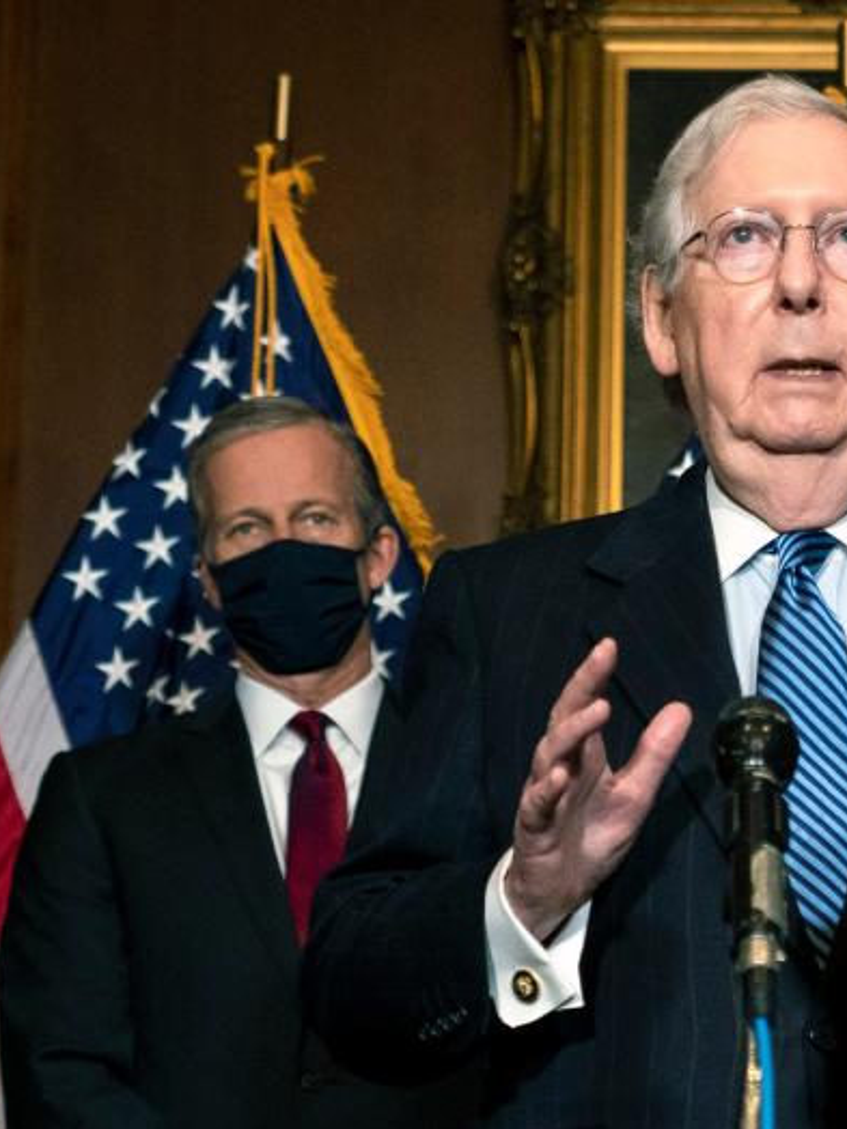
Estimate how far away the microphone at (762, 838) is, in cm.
180.9
